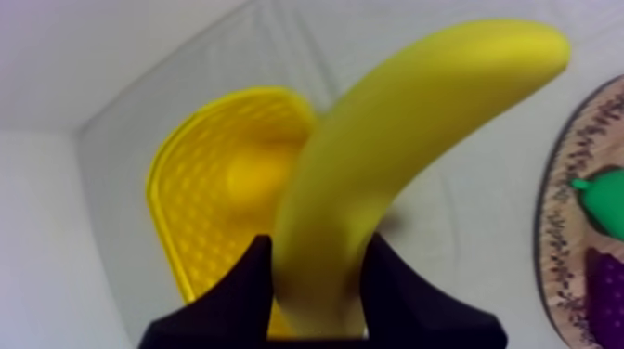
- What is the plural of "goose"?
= Geese.
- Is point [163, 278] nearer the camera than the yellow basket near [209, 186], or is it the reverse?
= yellow basket near [209, 186]
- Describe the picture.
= A black gripper holds a banana above a pale surface, with a yellow basket behind it and a round patterned plate at the right edge.
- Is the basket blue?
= No, it's yellow.
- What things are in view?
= A banana in a gripper, a yellow basket, and a patterned plate with a green item and a purple item.
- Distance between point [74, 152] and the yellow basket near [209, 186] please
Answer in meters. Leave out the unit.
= 0.351
